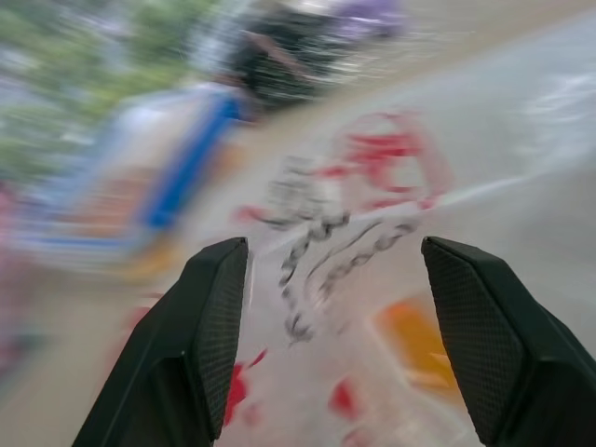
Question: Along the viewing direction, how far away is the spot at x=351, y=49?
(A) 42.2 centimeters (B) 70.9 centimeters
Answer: (A)

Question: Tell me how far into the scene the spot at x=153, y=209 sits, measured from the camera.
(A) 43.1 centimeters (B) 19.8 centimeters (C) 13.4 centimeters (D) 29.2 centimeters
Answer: (D)

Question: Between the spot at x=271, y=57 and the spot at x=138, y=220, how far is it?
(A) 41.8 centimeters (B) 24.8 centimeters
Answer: (B)

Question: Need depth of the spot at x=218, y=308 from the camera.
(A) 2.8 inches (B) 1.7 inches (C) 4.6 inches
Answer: (A)

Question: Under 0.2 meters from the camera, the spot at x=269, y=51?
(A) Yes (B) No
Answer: (B)

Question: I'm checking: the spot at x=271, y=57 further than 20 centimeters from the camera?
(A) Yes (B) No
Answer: (A)

